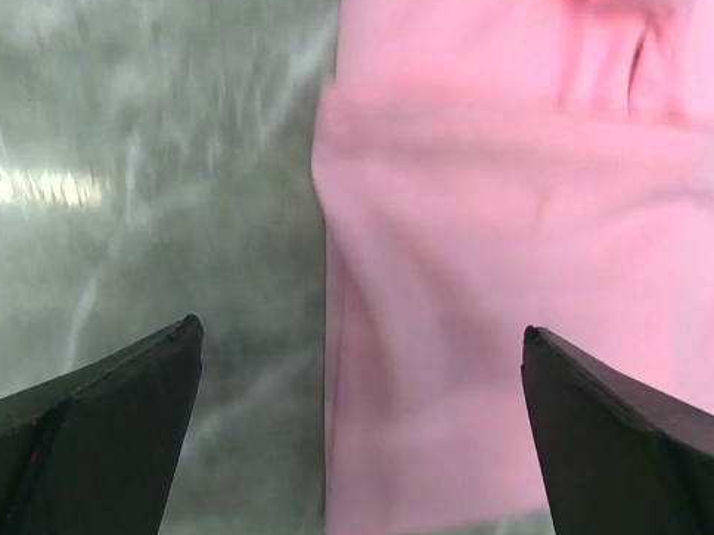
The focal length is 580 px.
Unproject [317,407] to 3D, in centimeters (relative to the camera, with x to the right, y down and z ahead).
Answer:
(-1.4, 5.1, 21.2)

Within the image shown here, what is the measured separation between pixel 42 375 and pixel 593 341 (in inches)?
7.86

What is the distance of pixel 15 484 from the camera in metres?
0.077

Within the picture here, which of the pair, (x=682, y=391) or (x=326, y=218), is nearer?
(x=326, y=218)

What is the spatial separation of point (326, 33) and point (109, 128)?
0.267ft

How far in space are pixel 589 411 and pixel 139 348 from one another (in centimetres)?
9.0

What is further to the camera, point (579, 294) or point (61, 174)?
point (579, 294)

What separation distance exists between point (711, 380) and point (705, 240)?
0.063m

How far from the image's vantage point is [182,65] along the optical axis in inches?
7.49

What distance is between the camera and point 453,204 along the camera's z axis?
221 millimetres

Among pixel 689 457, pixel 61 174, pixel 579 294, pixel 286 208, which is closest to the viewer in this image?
pixel 689 457

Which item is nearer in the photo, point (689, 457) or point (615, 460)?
point (689, 457)

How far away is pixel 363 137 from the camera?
209 mm

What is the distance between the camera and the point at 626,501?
0.278ft

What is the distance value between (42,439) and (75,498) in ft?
0.049

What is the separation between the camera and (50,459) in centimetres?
8.5

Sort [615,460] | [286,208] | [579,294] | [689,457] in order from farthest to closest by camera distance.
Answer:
[579,294], [286,208], [615,460], [689,457]

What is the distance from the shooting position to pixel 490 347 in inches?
8.57

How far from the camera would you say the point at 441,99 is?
221mm

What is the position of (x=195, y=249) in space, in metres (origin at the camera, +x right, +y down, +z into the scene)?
(-0.053, -0.006, 0.194)

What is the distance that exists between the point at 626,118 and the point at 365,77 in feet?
0.395

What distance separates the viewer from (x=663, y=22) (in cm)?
24.0

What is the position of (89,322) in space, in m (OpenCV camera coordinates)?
(-0.084, 0.017, 0.184)
